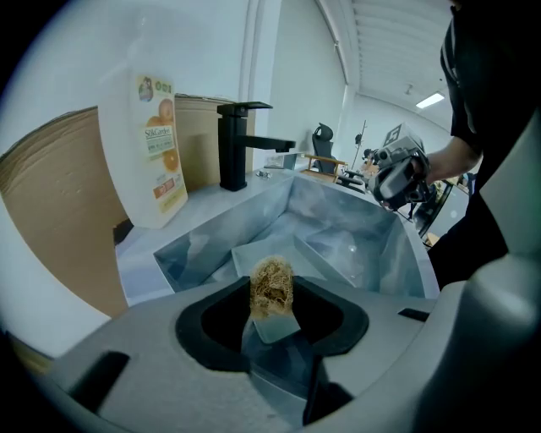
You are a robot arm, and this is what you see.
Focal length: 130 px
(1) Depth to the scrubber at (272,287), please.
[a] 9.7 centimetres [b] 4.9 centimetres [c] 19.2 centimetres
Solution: a
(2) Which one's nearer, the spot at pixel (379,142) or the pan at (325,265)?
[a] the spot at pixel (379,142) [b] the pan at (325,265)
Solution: b
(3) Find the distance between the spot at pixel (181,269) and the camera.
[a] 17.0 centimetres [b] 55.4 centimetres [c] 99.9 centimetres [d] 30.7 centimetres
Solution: a
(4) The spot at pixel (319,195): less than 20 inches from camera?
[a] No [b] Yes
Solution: b
